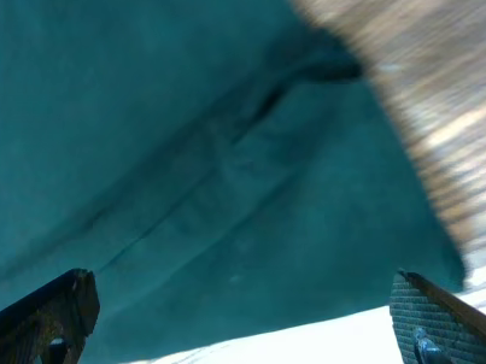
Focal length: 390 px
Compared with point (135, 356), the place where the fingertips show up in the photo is higher.
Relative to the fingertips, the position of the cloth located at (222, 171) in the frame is higher.
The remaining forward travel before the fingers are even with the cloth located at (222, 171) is 7.1 centimeters.
